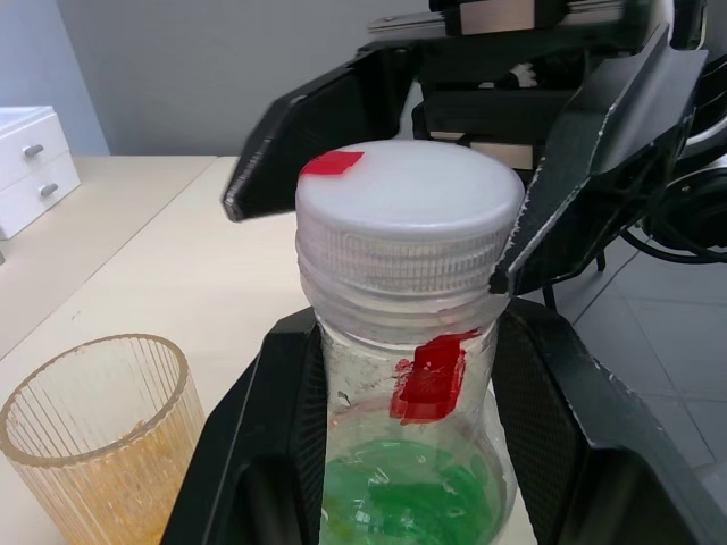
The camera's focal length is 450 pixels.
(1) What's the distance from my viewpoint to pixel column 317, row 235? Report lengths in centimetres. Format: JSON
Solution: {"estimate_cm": 6.4}
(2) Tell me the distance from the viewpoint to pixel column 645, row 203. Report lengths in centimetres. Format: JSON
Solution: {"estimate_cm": 7.9}
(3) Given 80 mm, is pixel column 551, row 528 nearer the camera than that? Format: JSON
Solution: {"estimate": true}
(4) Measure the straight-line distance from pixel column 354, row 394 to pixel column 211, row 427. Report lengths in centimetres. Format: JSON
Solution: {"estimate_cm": 2.4}
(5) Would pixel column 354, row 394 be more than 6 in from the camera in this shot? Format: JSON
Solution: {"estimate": false}
